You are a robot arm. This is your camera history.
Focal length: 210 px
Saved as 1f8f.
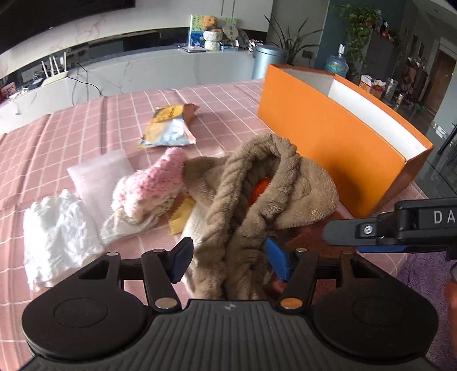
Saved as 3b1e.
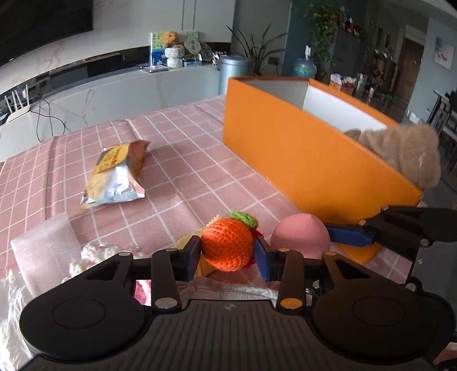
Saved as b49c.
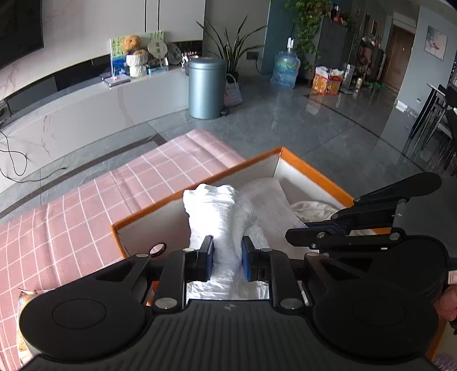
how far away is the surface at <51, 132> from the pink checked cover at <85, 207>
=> 41.0 inches
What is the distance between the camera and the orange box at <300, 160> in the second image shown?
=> 9.4 inches
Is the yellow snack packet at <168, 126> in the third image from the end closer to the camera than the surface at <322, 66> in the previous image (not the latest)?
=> yes
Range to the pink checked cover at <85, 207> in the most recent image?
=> 11.3 inches
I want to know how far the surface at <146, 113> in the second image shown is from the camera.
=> 17.8 inches
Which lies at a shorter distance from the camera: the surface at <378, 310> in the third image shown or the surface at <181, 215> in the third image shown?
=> the surface at <378, 310> in the third image shown
